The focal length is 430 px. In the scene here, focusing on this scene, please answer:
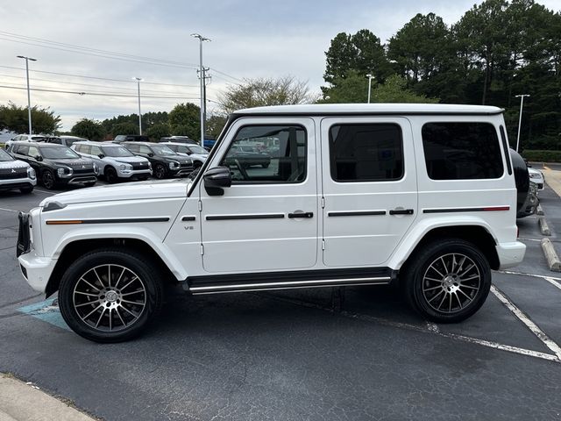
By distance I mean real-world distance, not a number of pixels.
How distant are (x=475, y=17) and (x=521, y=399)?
239ft

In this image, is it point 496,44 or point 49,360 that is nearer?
point 49,360

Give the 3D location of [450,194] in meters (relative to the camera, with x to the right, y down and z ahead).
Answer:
(1.66, -0.16, 4.21)

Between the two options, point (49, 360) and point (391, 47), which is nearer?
point (49, 360)

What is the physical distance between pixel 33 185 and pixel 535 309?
1432cm

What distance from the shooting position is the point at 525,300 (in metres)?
5.23

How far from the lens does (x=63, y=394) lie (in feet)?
10.3

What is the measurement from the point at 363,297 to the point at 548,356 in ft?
6.54

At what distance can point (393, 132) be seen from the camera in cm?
414

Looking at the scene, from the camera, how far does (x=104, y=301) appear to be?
3.93 meters

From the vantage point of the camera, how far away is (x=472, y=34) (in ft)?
210

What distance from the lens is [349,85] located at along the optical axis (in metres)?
44.8

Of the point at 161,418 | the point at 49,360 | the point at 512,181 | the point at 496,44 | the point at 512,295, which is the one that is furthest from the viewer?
the point at 496,44

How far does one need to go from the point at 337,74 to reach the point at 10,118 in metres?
39.9

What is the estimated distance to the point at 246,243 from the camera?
3.95 m

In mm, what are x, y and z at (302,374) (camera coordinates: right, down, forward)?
(178, 1302, 3424)

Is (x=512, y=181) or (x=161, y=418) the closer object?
(x=161, y=418)

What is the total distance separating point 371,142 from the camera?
4105mm

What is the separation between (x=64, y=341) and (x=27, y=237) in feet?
3.37

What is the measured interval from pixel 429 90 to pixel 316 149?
62440mm

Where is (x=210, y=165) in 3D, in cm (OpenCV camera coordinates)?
(-63, -41, 388)

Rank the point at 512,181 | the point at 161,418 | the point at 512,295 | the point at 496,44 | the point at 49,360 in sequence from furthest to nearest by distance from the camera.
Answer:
the point at 496,44, the point at 512,295, the point at 512,181, the point at 49,360, the point at 161,418

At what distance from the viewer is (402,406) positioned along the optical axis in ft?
9.86
